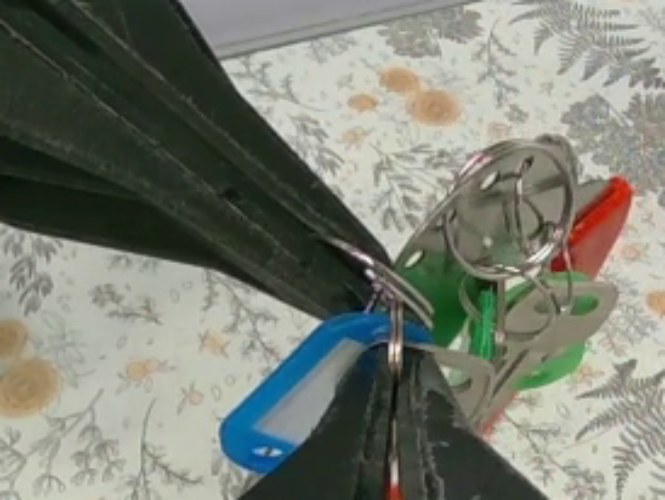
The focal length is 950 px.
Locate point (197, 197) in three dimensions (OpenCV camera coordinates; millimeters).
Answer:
(-19, -8, 140)

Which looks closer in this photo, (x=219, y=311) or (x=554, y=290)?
(x=554, y=290)

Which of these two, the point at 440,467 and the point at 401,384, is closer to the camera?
the point at 440,467

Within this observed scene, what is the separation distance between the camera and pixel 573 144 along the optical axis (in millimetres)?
694

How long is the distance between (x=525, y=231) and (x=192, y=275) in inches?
19.09

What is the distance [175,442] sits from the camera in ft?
1.79

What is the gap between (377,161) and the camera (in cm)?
68.8

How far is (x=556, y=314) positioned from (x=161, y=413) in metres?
0.42

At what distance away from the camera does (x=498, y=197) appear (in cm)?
15.2

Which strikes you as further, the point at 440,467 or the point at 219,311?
the point at 219,311

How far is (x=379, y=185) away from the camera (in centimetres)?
67.2

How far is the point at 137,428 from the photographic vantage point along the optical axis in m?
0.55

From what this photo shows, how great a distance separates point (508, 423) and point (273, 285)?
42.1 centimetres

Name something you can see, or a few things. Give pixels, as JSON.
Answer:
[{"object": "green key", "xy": [552, 367]}, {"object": "red clip", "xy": [595, 226]}, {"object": "blue key tag", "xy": [311, 389]}]

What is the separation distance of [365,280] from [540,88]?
24.41 inches

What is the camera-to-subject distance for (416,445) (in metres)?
0.10

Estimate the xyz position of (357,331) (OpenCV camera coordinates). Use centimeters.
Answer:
(0.4, 1.3, 14.9)

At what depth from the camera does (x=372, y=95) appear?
73.4 cm
